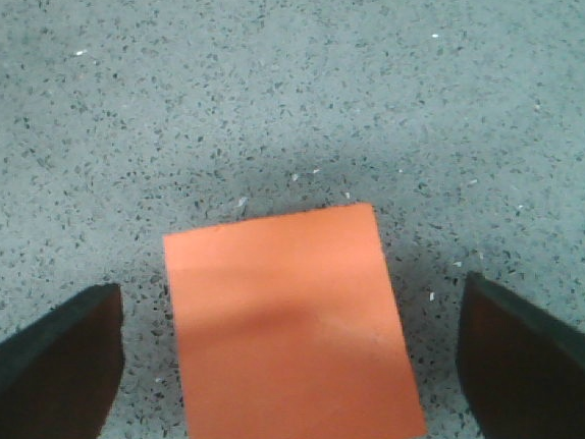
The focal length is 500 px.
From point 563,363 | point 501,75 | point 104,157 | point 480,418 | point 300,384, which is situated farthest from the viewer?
point 501,75

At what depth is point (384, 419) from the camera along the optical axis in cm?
12.9

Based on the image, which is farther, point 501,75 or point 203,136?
point 501,75

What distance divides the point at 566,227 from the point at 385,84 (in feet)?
0.322

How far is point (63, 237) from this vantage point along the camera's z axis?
19.1 centimetres

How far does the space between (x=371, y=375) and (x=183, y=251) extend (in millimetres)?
59

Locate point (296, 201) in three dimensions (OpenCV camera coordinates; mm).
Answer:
(1, -8, 204)

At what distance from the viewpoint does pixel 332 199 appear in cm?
20.6

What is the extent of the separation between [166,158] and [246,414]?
0.114m

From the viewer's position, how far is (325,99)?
0.716 feet

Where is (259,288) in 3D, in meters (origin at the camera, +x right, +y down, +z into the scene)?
(-0.009, 0.018, 0.133)

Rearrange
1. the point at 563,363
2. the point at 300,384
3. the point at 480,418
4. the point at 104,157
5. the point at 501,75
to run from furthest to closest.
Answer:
the point at 501,75 > the point at 104,157 > the point at 300,384 > the point at 480,418 > the point at 563,363

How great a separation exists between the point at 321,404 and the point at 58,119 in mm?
154

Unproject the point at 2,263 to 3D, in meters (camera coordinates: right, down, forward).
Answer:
(-0.107, 0.016, 0.186)

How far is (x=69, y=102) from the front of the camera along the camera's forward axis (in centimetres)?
20.6

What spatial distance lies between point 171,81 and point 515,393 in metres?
0.177

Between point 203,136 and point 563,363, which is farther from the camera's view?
point 203,136

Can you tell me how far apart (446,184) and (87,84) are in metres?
0.158

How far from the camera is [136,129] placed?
0.674 feet

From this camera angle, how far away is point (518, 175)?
8.58 inches

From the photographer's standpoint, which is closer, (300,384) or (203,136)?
(300,384)

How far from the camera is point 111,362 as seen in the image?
104 millimetres

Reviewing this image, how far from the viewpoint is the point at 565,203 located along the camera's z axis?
0.711 feet
